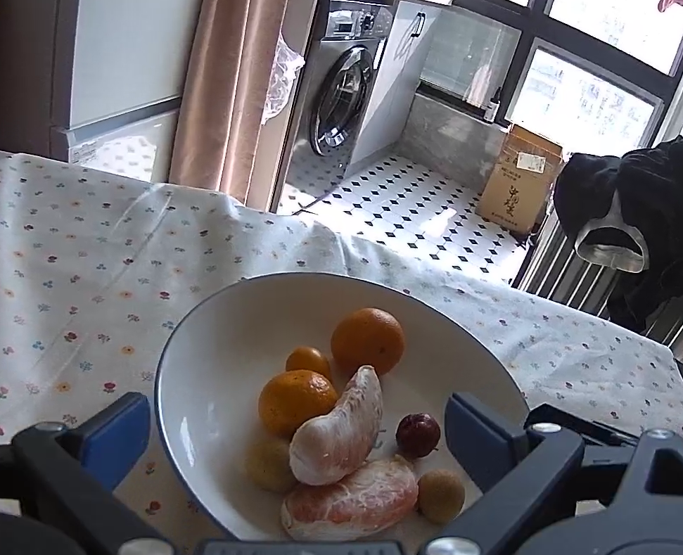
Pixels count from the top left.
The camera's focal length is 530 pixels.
d(the point at (258, 117), the white bowl near (191, 405)) (centimetres)	112
the point at (348, 497) camera depth (centimetres)	23
direct distance the point at (491, 327)–the point at (365, 171) (centimetres)	216
the white bowl near (191, 405) distance from viewpoint (centimetres)	24
the point at (365, 171) distance to camera (centimetres)	250
the point at (171, 324) z-depth (centimetres)	32
the point at (137, 46) depth (from camera) (centimetres)	88
camera-nearest of the point at (258, 117) and the point at (374, 60)	point at (258, 117)
